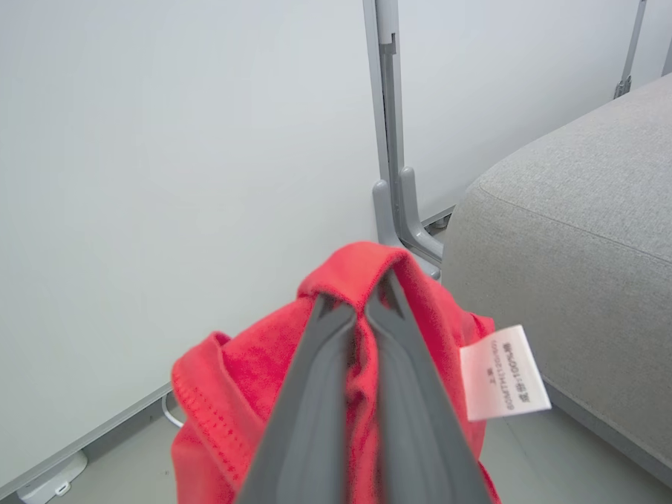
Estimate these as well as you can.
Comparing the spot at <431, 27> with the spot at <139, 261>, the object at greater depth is the spot at <431, 27>.
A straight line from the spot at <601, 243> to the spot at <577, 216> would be 4.2 cm long.
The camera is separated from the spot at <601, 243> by 35.1 cm.
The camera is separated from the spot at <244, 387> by 10.2 cm.
